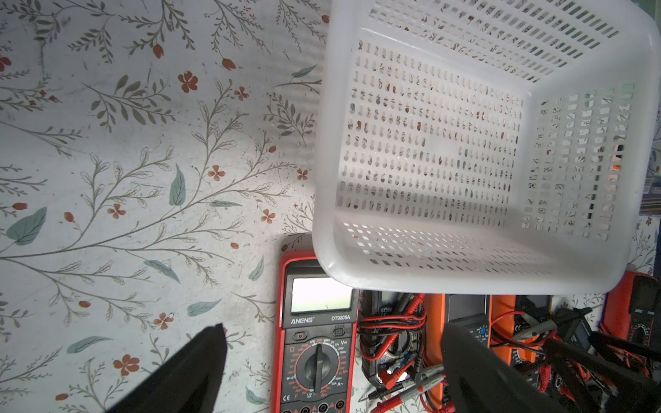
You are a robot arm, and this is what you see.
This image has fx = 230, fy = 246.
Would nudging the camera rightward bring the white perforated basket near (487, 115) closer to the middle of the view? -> Yes
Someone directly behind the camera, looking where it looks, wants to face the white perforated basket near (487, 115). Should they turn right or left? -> Right
